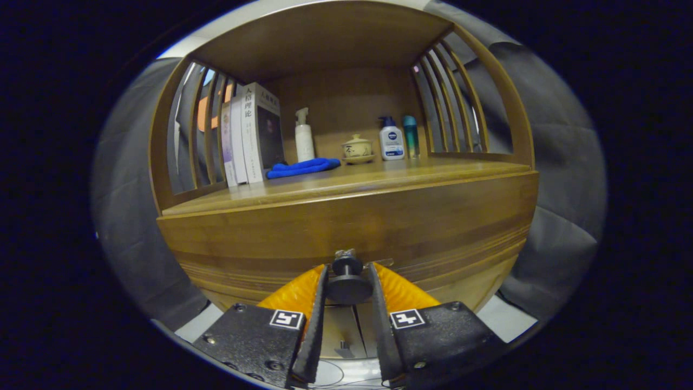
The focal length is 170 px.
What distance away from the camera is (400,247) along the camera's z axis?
5.40 inches

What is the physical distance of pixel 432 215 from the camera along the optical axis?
13.1 centimetres

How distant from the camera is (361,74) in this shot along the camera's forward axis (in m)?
0.395

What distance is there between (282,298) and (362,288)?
0.179ft

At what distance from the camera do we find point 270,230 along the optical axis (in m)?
0.131

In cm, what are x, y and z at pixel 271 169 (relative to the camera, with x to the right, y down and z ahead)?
(-18.2, -7.5, 36.3)

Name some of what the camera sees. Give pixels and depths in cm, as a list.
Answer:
- lotion bottle (391, 139): 41.9 cm
- wooden countertop (433, 176): 13.0 cm
- dark round drawer knob (348, 281): 10.5 cm
- small lidded ceramic cup (357, 148): 38.8 cm
- blue cloth (303, 167): 33.5 cm
- white pump bottle (303, 135): 40.7 cm

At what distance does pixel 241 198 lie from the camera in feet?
0.446

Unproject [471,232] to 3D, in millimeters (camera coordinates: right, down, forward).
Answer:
(117, 38, 137)

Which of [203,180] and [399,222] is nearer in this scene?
[399,222]

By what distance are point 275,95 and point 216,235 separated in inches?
19.13

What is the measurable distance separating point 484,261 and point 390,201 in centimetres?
15.4

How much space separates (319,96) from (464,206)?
1.581 ft

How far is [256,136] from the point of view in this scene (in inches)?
11.52

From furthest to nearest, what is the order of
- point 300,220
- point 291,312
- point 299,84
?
point 299,84
point 300,220
point 291,312

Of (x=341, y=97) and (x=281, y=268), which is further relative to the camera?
(x=341, y=97)

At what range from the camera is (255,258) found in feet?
0.451

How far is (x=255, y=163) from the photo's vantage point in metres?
0.309
